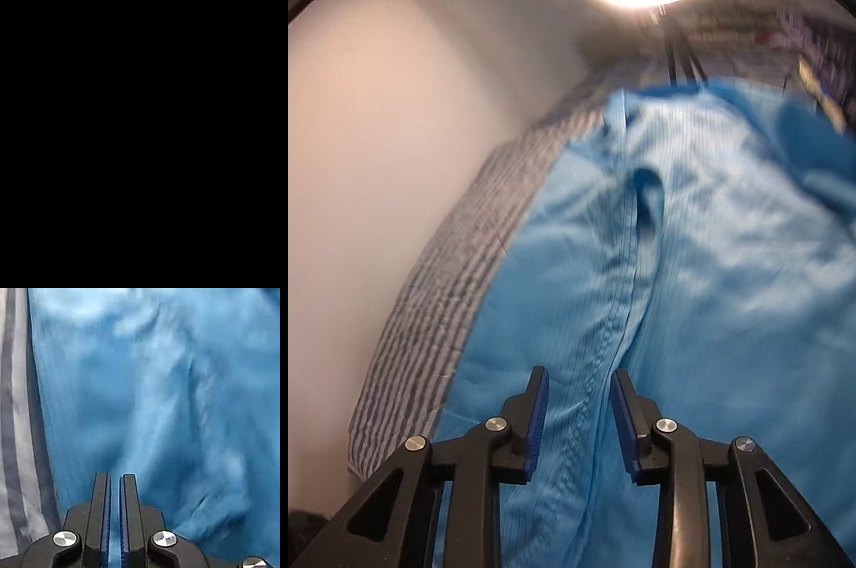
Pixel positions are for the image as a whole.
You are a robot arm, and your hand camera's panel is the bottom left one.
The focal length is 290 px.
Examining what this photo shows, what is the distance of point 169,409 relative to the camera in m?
0.23

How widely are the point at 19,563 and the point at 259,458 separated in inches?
8.87

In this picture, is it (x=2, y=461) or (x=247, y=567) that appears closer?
(x=247, y=567)

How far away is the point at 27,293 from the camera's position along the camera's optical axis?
26.0cm

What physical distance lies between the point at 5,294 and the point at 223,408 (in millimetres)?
248

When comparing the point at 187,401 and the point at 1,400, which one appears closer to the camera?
the point at 1,400

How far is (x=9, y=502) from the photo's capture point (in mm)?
166

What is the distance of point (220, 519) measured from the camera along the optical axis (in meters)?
0.19

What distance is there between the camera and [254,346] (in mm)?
321

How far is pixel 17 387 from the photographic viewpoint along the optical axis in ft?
0.68

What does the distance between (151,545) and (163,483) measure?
0.12 metres

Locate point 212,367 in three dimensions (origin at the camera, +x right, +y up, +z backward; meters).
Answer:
(0.074, 0.061, -0.280)

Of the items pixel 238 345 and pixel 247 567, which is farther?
pixel 238 345

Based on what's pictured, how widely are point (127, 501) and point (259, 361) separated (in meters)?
0.28

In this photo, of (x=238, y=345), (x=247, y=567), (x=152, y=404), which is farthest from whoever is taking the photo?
(x=238, y=345)

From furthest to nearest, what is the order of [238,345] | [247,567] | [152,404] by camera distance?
[238,345], [152,404], [247,567]

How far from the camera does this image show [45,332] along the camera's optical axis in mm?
244

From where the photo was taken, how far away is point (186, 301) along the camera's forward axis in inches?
12.89

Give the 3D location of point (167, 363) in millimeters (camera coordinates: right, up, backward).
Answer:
(26, 60, -261)

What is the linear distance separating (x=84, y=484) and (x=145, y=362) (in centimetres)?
13.0

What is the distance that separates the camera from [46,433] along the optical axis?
0.20 m

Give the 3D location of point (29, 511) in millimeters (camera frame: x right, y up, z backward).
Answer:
(-70, -55, -167)

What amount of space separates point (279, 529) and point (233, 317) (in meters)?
0.26
